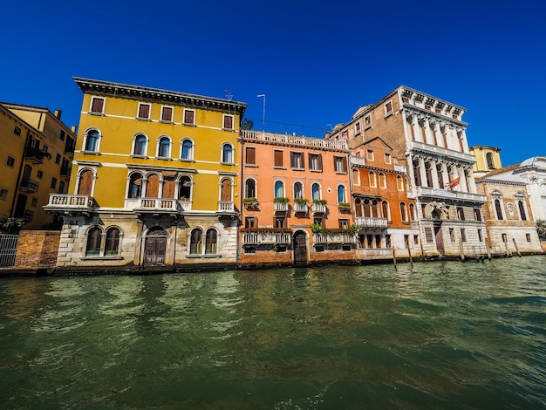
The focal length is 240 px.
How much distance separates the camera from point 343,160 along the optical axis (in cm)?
2300

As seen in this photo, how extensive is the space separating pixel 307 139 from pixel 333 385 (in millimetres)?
20757

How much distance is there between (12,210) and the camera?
63.7 feet

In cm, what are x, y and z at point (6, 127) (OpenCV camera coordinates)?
(-2080, -603, 1884)

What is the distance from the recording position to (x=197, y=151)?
62.6 ft

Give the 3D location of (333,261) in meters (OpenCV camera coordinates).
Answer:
(5.08, 4.72, 20.23)

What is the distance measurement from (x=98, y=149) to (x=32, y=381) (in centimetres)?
1724

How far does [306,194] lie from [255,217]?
199 inches

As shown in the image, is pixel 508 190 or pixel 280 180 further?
pixel 508 190

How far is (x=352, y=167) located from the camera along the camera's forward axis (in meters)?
23.2

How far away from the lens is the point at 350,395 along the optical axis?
3361 mm

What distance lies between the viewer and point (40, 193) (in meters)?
22.4

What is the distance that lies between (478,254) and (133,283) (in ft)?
106

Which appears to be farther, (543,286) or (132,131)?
(132,131)

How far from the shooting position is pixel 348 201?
22219 mm

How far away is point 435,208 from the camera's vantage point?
26.3m

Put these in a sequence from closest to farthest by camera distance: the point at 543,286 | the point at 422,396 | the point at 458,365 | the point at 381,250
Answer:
the point at 422,396 < the point at 458,365 < the point at 543,286 < the point at 381,250

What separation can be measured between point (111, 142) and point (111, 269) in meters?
8.97

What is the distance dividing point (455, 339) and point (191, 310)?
22.9 feet

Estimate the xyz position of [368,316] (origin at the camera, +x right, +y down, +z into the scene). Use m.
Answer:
(2.69, 3.14, 6.81)

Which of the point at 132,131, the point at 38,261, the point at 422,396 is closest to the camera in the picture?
the point at 422,396

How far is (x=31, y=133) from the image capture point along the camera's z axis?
837 inches

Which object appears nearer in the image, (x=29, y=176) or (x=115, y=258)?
(x=115, y=258)
